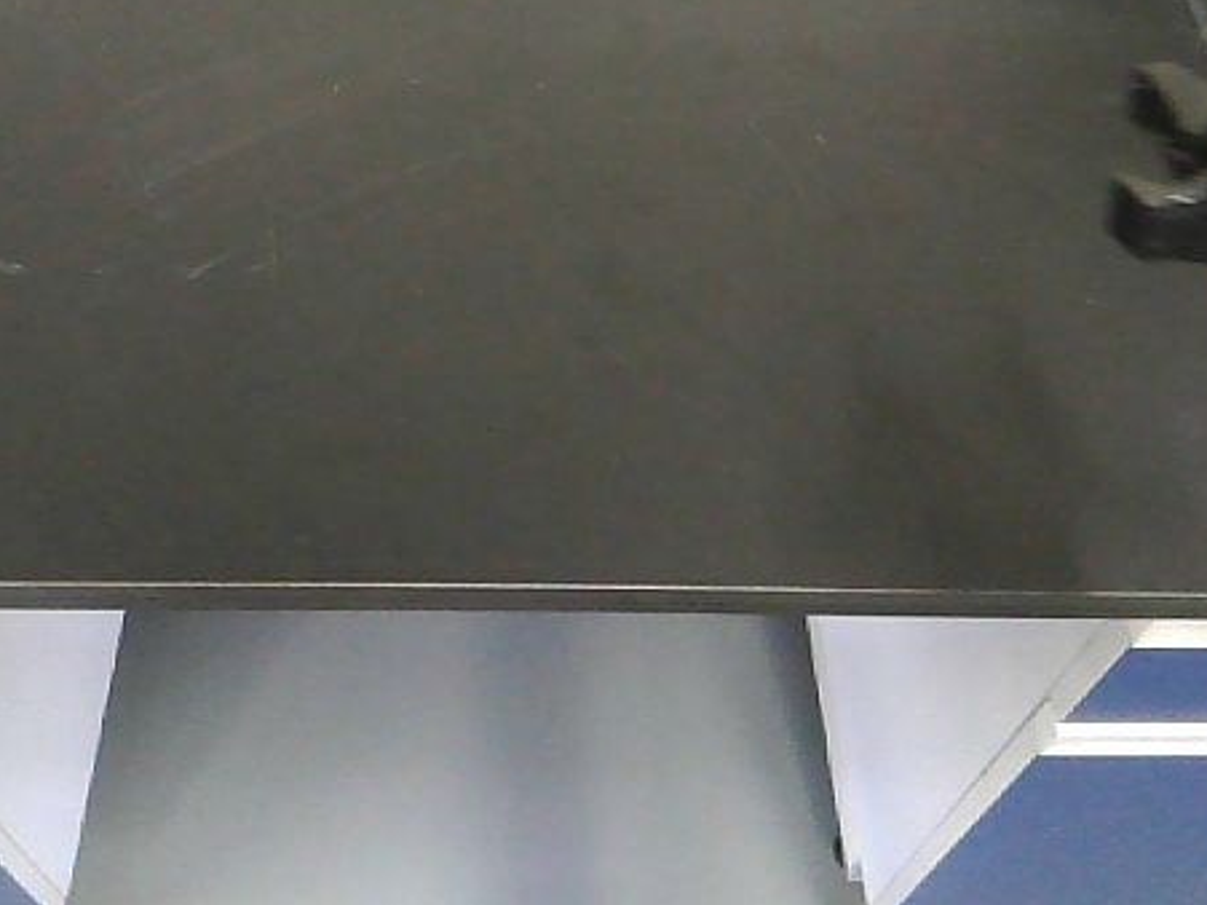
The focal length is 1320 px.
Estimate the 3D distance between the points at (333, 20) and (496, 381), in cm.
28.6
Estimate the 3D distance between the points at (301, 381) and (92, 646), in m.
0.640
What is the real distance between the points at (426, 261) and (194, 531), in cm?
18.4
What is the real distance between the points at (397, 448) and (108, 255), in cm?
19.3
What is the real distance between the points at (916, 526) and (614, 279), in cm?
18.8
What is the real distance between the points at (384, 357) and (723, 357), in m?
0.164
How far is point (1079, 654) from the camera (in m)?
0.705
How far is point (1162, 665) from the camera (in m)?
0.674
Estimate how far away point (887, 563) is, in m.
0.571
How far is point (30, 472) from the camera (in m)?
0.595
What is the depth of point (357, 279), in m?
0.670
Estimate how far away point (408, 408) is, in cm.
61.6
